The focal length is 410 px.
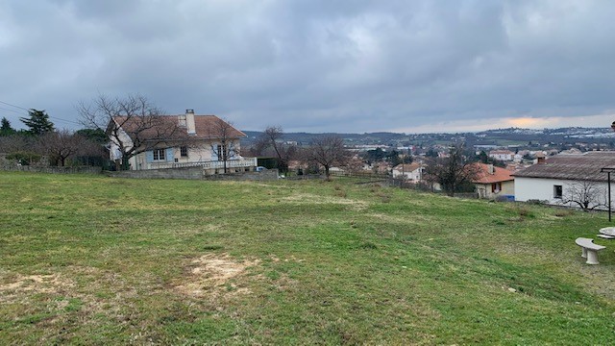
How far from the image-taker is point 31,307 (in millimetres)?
5672

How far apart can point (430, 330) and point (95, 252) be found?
23.1ft

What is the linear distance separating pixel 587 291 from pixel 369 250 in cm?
454

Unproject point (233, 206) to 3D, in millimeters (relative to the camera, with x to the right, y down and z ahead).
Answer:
(-3097, 1397, 17469)

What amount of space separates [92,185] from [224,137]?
20.4 metres

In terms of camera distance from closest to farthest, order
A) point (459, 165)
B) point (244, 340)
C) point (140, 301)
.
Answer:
point (244, 340) → point (140, 301) → point (459, 165)

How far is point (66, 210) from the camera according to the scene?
1385 centimetres

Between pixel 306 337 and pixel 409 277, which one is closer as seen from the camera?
pixel 306 337

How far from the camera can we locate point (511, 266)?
10.1 metres

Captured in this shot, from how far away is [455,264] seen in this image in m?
9.49

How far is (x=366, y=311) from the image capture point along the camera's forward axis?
6.01m

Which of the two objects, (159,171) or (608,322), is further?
(159,171)

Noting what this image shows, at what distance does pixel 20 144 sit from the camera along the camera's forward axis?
38250 millimetres

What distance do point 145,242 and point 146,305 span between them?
4.47 m

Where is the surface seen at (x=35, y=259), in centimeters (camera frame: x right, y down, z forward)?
(-526, 168, 801)

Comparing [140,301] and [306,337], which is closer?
[306,337]

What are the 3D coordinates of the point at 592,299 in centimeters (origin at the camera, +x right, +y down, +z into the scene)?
(543, 241, 790)

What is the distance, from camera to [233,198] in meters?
19.8

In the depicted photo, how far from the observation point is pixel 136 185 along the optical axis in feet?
75.2

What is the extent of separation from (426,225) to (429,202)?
727 centimetres

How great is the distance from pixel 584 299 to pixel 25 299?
955 cm

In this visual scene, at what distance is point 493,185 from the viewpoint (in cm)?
5653

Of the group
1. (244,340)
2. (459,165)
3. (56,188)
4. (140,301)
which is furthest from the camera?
(459,165)
